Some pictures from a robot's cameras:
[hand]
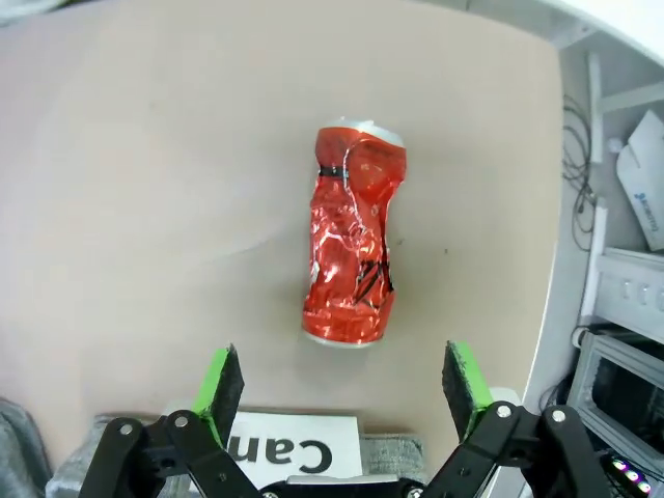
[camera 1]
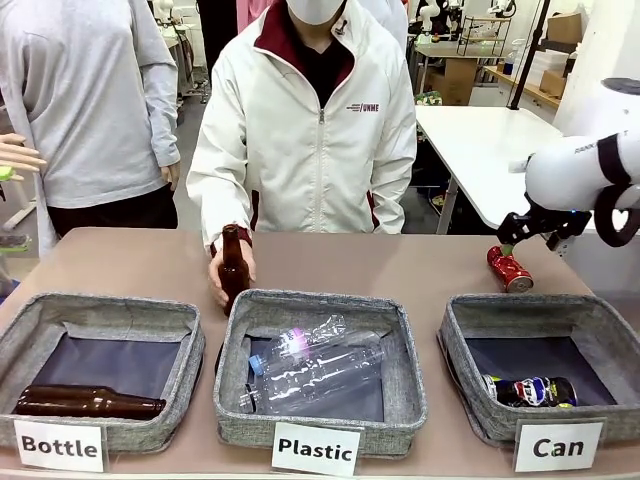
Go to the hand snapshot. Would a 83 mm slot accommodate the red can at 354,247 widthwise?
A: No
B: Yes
B

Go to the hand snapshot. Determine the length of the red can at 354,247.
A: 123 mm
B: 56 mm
A

